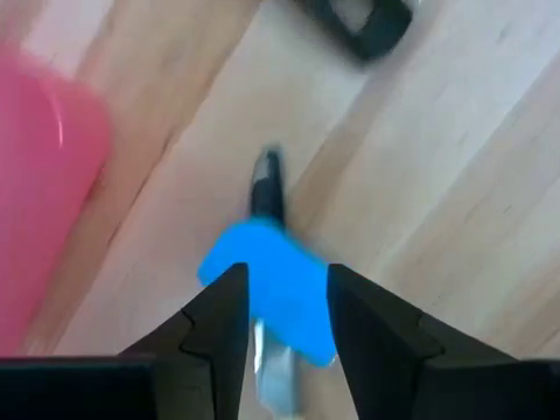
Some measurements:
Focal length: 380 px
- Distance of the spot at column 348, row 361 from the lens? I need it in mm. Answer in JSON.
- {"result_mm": 90}
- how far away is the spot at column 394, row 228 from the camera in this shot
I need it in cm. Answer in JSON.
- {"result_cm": 14.5}
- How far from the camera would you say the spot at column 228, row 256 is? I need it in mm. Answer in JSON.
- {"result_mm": 139}
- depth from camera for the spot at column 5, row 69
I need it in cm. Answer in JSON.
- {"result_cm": 13.1}
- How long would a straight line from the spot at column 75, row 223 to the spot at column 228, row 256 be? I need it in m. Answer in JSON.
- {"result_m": 0.064}
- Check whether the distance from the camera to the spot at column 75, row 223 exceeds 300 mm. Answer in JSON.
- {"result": false}
